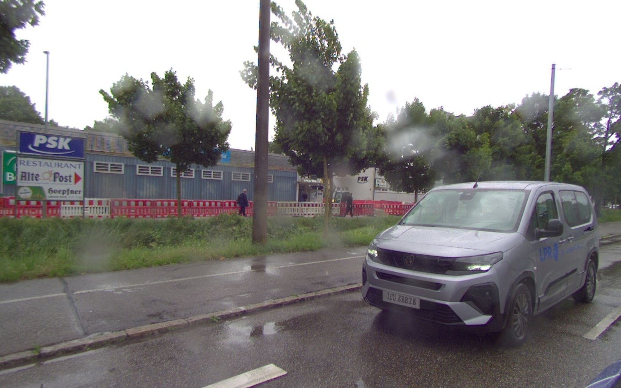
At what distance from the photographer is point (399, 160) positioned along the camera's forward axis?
2834 centimetres

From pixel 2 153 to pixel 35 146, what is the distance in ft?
49.2

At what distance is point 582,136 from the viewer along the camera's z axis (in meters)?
35.8

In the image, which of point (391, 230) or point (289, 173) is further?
point (289, 173)

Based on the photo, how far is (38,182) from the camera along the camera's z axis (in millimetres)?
13090

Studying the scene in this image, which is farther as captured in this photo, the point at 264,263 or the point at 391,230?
the point at 264,263

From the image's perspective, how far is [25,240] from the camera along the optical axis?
36.7 feet

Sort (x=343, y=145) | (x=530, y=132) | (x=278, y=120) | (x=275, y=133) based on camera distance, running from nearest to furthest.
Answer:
(x=278, y=120), (x=343, y=145), (x=275, y=133), (x=530, y=132)

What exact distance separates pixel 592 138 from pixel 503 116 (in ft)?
30.1

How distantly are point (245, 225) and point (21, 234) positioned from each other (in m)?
6.91

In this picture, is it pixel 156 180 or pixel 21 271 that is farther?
pixel 156 180

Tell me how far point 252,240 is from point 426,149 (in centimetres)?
1161

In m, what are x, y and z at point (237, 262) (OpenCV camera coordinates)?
(-1.74, 1.58, 8.97)

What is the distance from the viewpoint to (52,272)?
21.1ft

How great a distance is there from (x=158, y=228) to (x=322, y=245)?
717cm

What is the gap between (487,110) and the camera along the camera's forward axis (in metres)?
36.2

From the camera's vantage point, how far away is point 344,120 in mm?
11877

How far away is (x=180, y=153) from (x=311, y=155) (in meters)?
6.49

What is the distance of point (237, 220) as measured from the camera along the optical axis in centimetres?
1701

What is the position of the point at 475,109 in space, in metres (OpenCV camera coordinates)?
(15.40, -7.56, 36.86)

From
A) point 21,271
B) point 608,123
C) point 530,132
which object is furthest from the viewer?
point 530,132

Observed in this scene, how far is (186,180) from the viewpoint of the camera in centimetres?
3316

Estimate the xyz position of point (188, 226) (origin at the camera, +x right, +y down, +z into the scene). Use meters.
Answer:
(-5.00, 1.26, 15.33)
